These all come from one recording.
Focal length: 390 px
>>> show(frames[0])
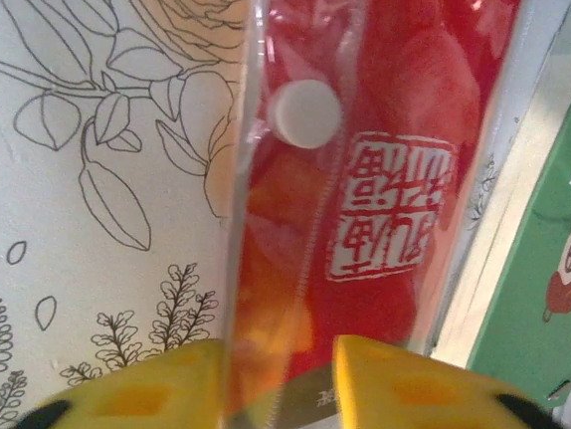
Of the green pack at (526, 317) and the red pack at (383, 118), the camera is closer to the red pack.
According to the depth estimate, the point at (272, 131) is 8.0 cm from the camera.
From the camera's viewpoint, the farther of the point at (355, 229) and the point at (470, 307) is the point at (470, 307).
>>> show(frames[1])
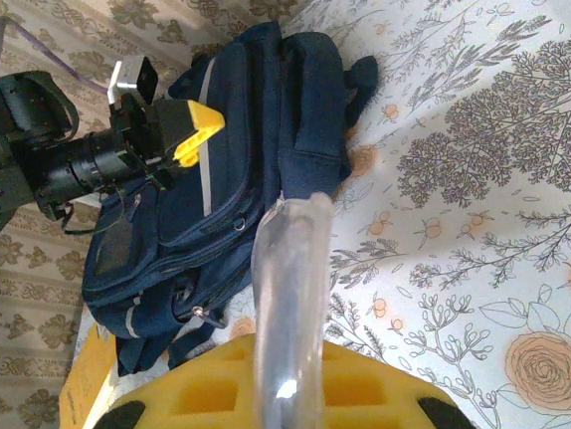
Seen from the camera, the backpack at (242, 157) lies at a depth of 34.5 cm.
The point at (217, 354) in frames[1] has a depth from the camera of 8.2 cm.
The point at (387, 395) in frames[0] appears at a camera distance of 6.9 cm.
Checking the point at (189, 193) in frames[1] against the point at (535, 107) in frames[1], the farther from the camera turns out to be the point at (189, 193) in frames[1].
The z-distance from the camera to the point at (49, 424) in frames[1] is 71.9 cm.
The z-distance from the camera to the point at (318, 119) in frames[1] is 32.3 cm.
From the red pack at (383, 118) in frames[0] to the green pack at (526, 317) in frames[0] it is 9.5 cm.
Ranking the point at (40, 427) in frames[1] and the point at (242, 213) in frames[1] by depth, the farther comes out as the point at (40, 427) in frames[1].
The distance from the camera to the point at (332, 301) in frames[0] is 10.0 cm.
